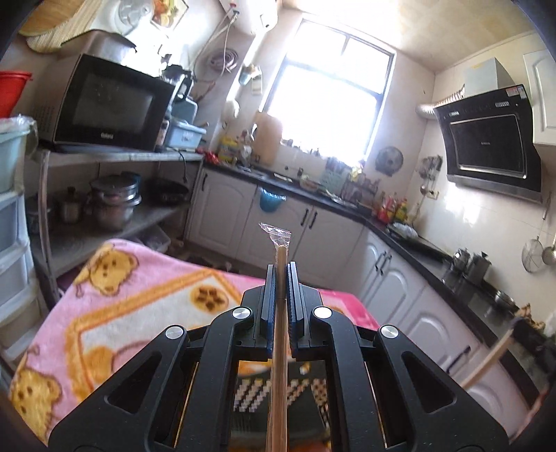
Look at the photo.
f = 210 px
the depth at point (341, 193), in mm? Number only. 1927
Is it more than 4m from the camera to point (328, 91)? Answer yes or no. No.
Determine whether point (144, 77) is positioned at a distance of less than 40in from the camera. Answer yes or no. Yes.
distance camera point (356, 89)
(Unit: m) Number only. 1.834
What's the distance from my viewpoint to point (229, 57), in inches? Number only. 52.4
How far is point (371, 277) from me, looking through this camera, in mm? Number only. 1170
